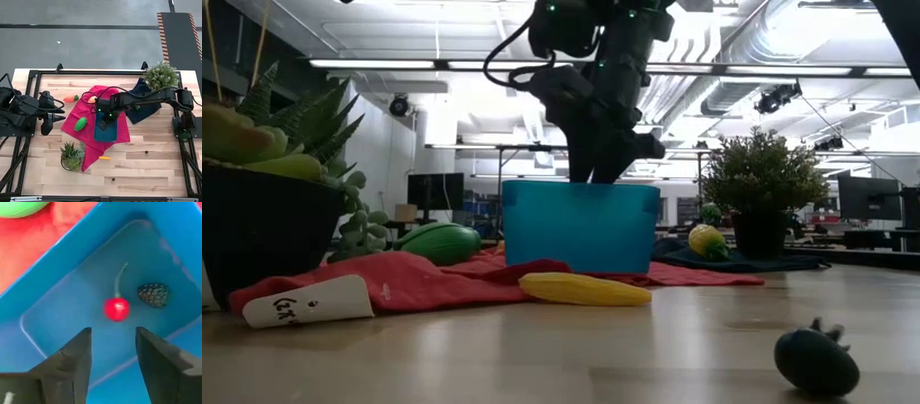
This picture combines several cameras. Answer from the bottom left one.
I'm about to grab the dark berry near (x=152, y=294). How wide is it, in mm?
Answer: 27 millimetres
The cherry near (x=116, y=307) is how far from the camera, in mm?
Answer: 161 millimetres
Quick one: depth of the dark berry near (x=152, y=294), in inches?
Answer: 6.4 inches
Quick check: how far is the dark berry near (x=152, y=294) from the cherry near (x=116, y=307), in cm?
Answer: 3.5 centimetres
